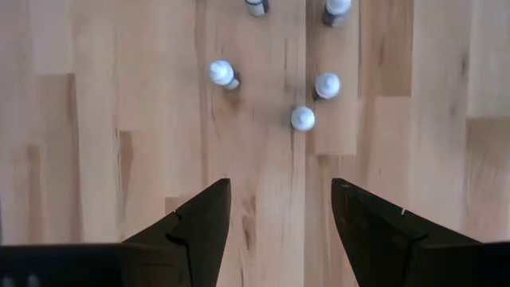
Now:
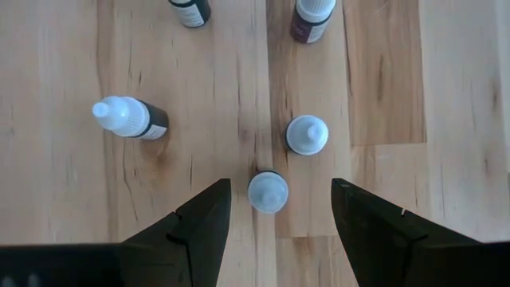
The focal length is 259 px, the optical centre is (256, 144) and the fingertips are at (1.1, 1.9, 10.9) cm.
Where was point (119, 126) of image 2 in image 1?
[221, 77]
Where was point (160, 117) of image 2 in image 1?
[237, 75]
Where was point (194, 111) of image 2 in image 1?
[256, 71]
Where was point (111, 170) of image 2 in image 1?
[204, 109]
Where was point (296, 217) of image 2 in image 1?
[319, 141]
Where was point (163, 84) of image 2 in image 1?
[237, 53]
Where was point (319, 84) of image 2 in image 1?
[338, 54]
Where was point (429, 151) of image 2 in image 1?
[412, 103]
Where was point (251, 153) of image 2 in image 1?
[291, 99]
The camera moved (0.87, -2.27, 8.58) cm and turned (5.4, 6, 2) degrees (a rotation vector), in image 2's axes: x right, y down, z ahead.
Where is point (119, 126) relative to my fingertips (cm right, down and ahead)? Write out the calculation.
In image 1: (221, 77)
Lens distortion: small
Without the rotation = (221, 77) rotated by (-5.4, -6, -2) degrees = (192, 103)
Shift in x = 192 - 119 = 73 px
Pixels from centre = 192 - 256 = -64 px
Depth = (focal length × move right - pixels from centre × move ahead) / shift = (259 × 0.87 - (-64) × 8.58) / 73 = (225.33 - (-549.12)) / 73 = 774.45 / 73 = 10.6 cm
Right of the camera = (x - centre x) × depth / focal length = (119 - 256) × 10.6 / 259 = -5.6 cm
Down from the camera = (y - centre y) × depth / focal length = (126 - 144) × 10.6 / 259 = -0.7 cm
Offset = (right, down, depth) - fingertips = (-5.6, -0.7, 10.6) - (1.1, 1.9, 10.9) = (-6.7, -2.6, -0.3) cm
Between the fingers? no
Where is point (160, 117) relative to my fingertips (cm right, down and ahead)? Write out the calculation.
In image 1: (237, 75)
Lens distortion: small
Without the rotation = (237, 75) rotated by (-5.4, -6, -2) degrees = (208, 101)
Shift in x = 208 - 160 = 48 px
Pixels from centre = 208 - 256 = -48 px
Depth = (focal length × move right - pixels from centre × move ahead) / shift = (259 × 0.87 - (-48) × 8.58) / 48 = (225.33 - (-411.84)) / 48 = 637.17 / 48 = 13.3 cm
Right of the camera = (x - centre x) × depth / focal length = (160 - 256) × 13.3 / 259 = -4.9 cm
Down from the camera = (y - centre y) × depth / focal length = (117 - 144) × 13.3 / 259 = -1.4 cm
Offset = (right, down, depth) - fingertips = (-4.9, -1.4, 13.3) - (1.1, 1.9, 10.9) = (-6.0, -3.3, 2.4) cm
Between the fingers? no
